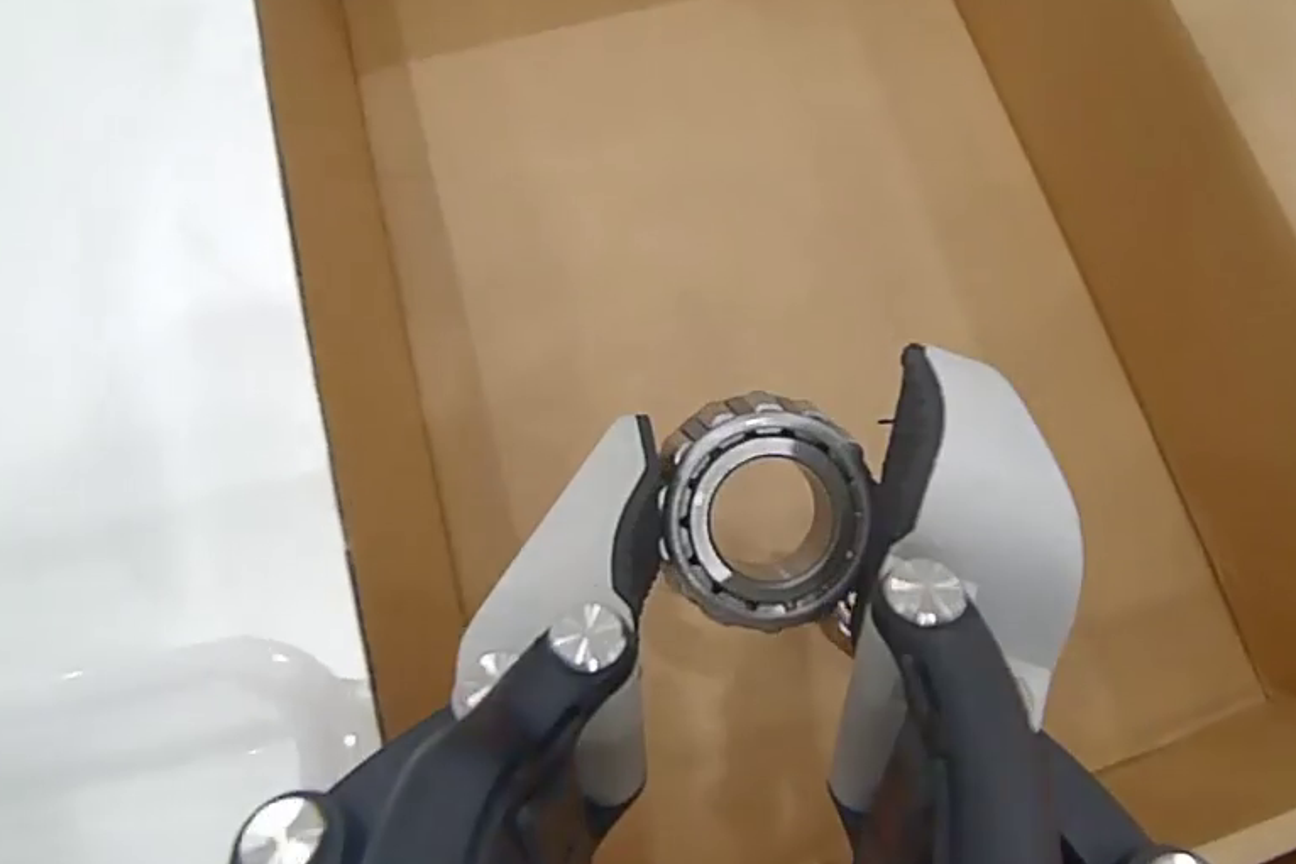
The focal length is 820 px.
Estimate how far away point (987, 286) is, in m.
0.244
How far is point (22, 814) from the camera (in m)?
0.199
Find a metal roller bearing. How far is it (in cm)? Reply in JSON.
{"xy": [730, 435], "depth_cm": 12.5}
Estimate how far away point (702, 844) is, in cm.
20.1
